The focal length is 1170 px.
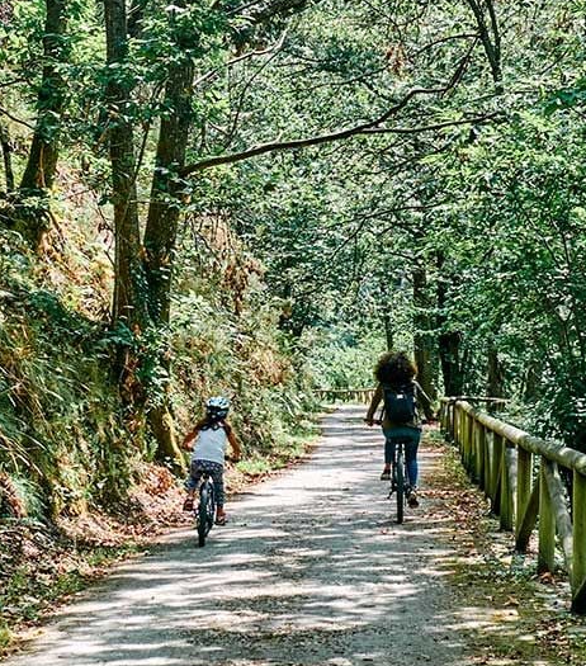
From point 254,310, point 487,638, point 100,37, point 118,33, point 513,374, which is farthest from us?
point 513,374

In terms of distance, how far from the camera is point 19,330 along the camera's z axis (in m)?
13.1

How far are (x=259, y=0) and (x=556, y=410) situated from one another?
7.48 m

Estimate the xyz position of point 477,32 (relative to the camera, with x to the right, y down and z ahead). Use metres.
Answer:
(3.44, -5.56, 22.03)

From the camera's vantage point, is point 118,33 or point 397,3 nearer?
point 118,33

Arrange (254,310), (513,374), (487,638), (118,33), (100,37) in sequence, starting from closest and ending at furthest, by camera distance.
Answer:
(487,638) → (118,33) → (100,37) → (254,310) → (513,374)

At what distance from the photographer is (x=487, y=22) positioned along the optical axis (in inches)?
1030

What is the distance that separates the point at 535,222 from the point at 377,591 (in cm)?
867

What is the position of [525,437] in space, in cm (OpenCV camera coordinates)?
(239, 106, 1185)

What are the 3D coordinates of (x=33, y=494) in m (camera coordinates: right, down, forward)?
(-2.52, 1.57, 11.43)

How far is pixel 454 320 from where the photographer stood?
79.6 ft

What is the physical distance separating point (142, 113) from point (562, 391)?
791 cm

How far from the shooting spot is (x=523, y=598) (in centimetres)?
983

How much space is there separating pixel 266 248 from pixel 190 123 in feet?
52.0

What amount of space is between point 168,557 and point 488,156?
834 centimetres

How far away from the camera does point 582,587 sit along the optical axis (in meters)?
8.80

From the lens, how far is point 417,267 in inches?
1474

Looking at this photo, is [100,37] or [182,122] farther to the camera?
[100,37]

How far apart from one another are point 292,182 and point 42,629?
46.4 ft

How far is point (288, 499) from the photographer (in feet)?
58.3

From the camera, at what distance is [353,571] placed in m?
11.2

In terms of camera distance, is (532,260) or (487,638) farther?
(532,260)

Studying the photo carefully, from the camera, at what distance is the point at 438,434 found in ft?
111
